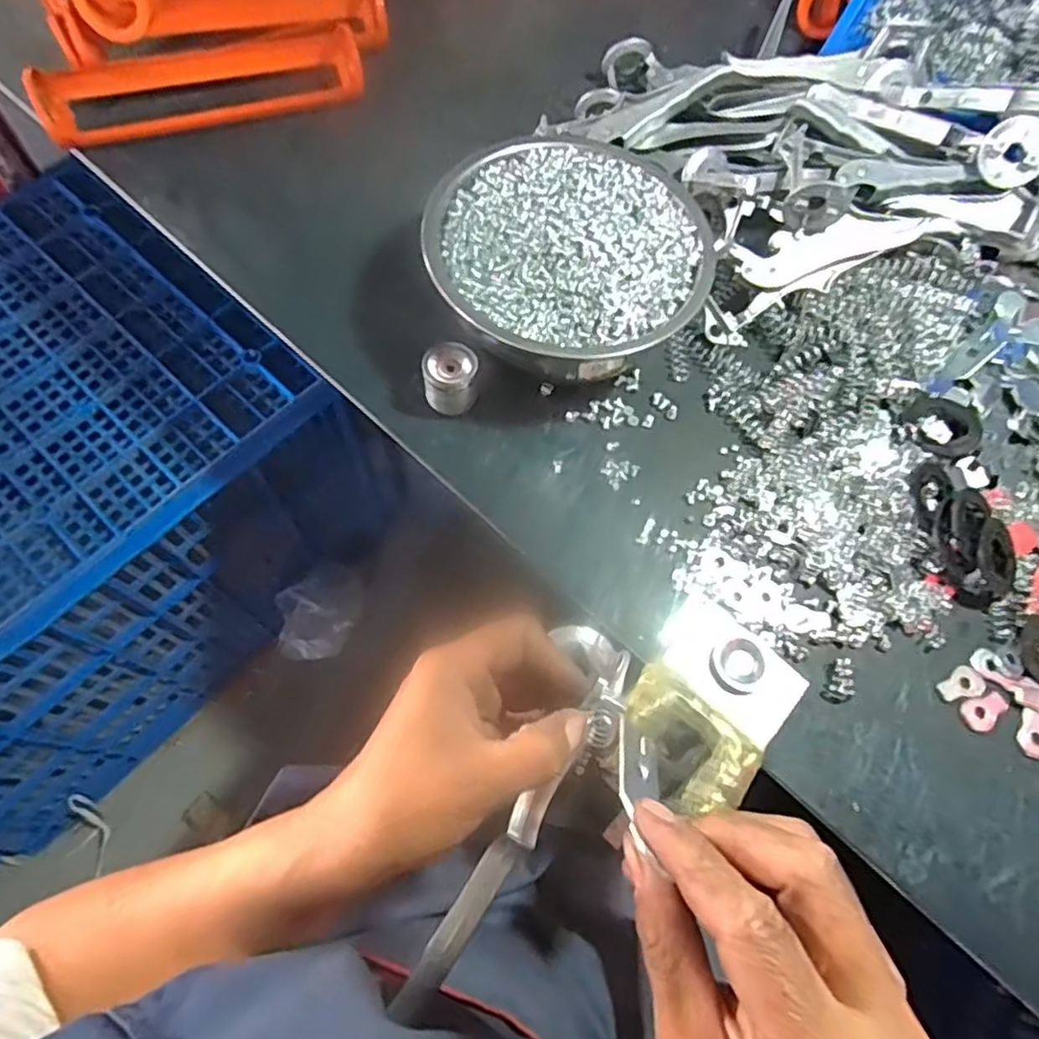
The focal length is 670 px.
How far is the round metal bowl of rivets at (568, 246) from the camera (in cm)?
46.1
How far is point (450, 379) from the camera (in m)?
0.430
